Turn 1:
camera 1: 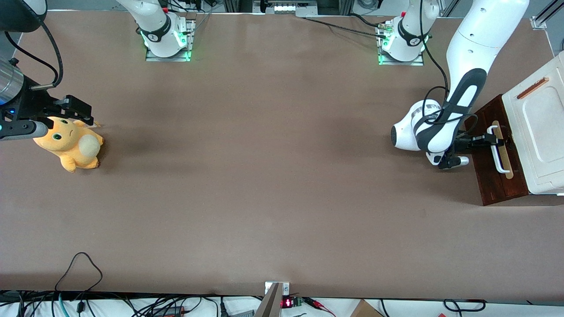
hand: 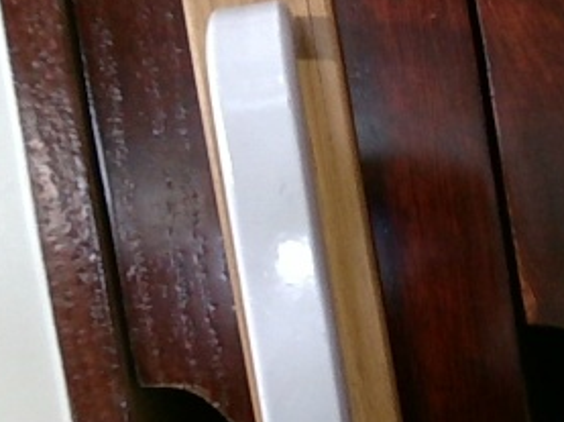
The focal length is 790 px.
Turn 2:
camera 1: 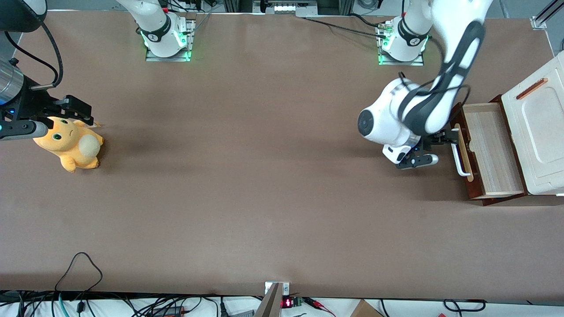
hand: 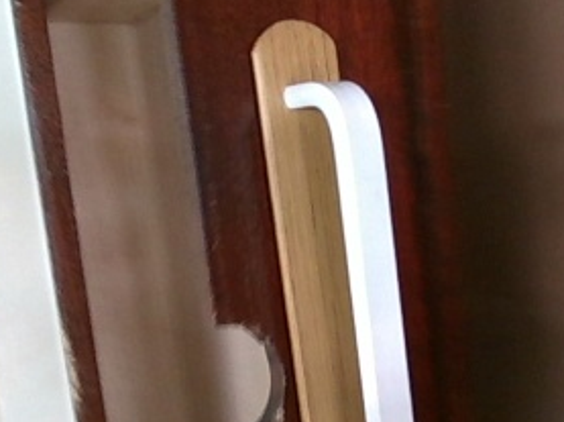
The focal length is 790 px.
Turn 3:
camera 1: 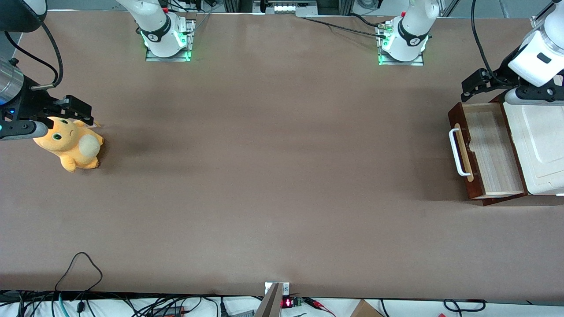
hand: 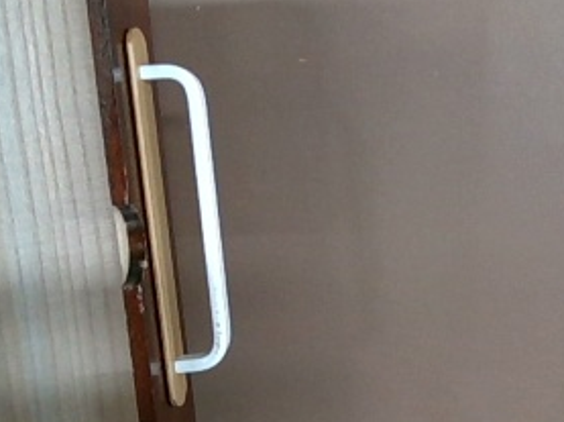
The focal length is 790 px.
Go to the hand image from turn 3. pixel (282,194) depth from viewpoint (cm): 57.7
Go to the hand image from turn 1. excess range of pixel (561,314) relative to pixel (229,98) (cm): 2.1
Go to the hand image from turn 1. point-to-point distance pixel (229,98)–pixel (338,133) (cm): 2.7
